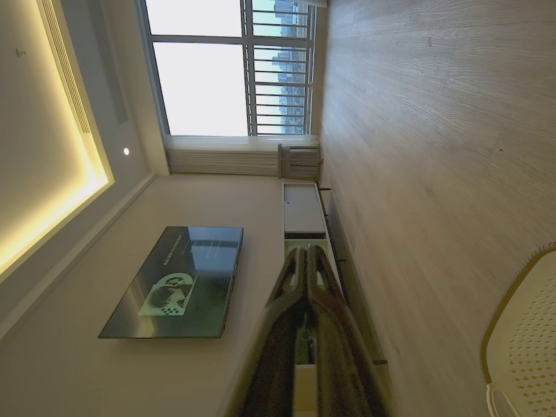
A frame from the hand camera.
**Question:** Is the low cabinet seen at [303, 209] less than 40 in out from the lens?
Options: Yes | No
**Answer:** No

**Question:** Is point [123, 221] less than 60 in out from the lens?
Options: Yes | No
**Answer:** No

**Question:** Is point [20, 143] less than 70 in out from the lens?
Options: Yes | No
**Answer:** No

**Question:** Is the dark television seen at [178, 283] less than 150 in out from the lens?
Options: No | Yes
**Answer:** Yes

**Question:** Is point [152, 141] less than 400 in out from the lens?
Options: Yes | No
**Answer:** Yes

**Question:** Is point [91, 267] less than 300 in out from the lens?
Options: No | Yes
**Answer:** Yes

